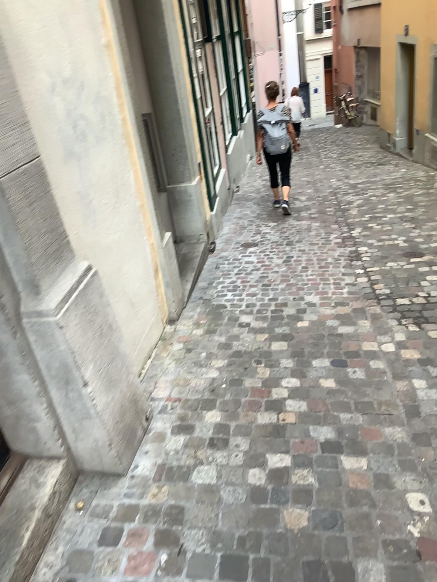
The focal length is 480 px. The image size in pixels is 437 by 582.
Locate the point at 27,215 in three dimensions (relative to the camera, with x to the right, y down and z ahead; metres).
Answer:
(-0.64, -0.23, 1.64)

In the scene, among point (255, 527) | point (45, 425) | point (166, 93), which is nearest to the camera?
point (255, 527)

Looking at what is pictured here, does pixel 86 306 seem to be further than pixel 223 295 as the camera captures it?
No

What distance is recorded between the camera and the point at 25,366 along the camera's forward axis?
1.82 m

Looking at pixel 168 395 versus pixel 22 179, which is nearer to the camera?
pixel 22 179

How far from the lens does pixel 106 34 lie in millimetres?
2393

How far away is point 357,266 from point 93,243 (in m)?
2.55

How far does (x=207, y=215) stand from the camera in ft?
15.6

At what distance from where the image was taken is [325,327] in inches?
122

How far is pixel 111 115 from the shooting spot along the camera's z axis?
2475mm

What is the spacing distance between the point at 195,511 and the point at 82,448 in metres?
0.56

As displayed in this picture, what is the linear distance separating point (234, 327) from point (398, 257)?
5.95 ft

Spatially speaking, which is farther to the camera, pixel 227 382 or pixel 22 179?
pixel 227 382

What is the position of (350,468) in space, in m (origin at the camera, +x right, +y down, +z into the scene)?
(0.53, 0.74, 1.94)

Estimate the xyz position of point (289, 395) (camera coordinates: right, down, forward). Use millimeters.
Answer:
(360, 559, 2438)

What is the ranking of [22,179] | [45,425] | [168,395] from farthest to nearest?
[168,395] → [45,425] → [22,179]

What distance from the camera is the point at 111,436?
201 cm

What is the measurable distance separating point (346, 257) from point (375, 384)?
1.99 meters

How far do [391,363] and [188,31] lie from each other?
336 centimetres

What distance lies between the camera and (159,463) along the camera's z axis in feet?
6.66

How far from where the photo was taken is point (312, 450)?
2.06 metres

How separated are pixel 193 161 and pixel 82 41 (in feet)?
7.61

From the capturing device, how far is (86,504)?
1.85m
